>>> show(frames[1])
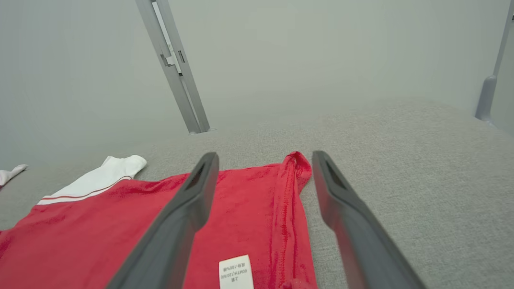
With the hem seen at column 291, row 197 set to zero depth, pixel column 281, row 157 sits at 97 mm.
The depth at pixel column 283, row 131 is 417 mm.
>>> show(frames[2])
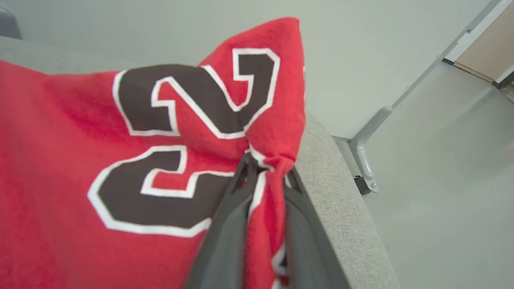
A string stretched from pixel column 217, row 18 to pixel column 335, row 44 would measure 273 mm.
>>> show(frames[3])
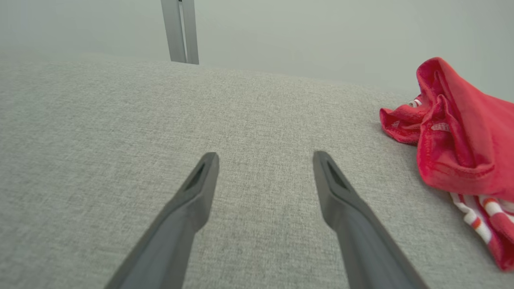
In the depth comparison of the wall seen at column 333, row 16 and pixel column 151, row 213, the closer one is pixel column 151, row 213.
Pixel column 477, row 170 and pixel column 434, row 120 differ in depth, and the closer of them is pixel column 477, row 170.
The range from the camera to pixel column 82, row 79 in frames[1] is 726 mm.
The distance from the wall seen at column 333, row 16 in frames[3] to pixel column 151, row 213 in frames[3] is 550 mm.
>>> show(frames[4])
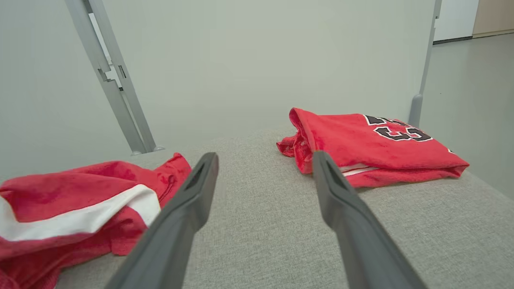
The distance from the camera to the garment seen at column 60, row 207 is 229 mm.
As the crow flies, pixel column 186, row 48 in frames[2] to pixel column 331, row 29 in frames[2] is 325 mm.
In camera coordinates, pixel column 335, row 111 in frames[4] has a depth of 827 mm.
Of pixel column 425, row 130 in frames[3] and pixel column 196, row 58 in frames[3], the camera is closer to pixel column 425, row 130 in frames[3].
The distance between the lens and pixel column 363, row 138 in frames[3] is 202 mm.
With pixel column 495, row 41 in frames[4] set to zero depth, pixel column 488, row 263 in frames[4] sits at -2496 mm.
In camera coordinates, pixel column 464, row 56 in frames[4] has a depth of 2264 mm.
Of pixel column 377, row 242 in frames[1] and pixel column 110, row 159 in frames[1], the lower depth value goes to pixel column 377, row 242 in frames[1].
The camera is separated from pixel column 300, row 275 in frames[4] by 209 mm.
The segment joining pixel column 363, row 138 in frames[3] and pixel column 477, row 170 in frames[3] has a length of 82 mm.
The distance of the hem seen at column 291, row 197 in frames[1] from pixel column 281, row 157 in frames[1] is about 104 mm.
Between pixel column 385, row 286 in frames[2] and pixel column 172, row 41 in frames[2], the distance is 540 mm.
